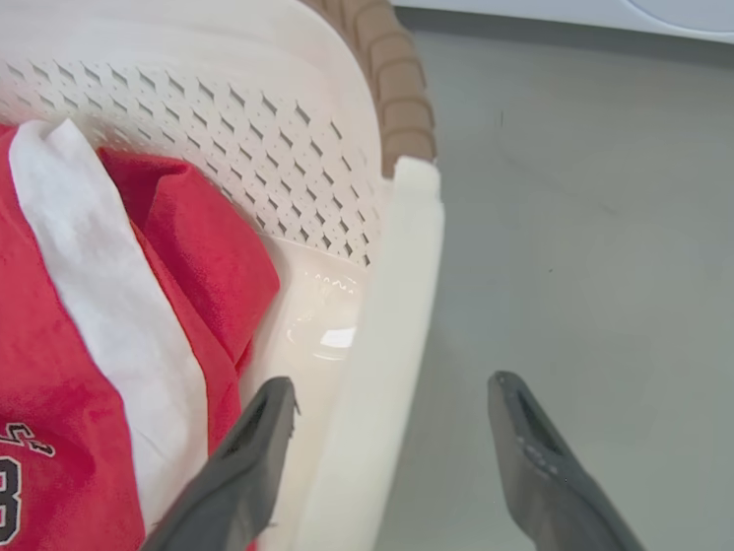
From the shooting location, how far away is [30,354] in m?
0.16

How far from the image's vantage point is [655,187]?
0.760 feet

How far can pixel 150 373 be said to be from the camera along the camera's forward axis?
0.17 meters

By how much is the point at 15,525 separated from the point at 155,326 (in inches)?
3.17

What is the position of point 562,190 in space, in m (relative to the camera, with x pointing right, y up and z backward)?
(0.099, 0.043, -0.243)

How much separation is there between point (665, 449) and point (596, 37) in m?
0.21

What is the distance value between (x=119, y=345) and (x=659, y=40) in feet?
0.95

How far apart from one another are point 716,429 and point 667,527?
4.8cm

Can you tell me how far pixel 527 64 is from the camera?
0.26 m

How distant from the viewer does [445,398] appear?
0.23 metres

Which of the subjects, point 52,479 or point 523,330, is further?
point 523,330

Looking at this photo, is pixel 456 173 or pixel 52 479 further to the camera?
pixel 456 173

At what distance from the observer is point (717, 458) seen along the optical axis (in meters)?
0.19

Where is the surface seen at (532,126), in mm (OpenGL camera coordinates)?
(88, 78, -255)

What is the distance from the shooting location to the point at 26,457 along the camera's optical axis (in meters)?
0.16

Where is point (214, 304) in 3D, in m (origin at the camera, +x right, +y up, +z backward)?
(-0.060, -0.012, -0.190)

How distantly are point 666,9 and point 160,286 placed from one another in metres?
0.24

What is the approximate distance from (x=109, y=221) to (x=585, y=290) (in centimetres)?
20.3

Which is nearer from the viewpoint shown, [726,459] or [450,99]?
[726,459]

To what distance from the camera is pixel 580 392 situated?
21.4 cm

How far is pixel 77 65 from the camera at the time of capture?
164 mm
